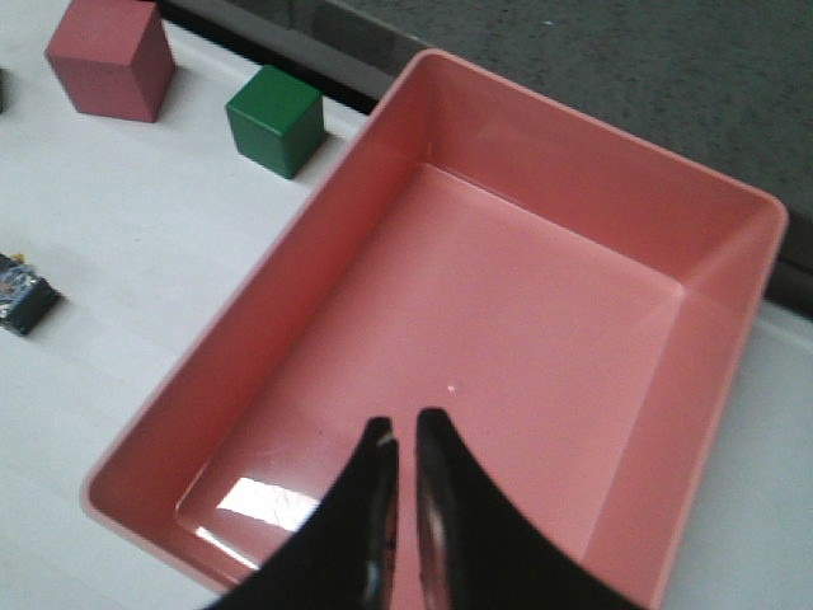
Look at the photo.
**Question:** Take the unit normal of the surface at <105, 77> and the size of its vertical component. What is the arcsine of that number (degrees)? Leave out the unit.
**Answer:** 0

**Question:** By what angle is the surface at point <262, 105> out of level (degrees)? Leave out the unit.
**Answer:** 1

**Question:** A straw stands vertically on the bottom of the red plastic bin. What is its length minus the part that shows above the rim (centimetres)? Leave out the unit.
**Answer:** 9.5

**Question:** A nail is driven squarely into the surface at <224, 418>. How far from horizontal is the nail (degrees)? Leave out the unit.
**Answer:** 5

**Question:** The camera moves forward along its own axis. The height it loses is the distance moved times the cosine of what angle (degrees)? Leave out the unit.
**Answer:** 25

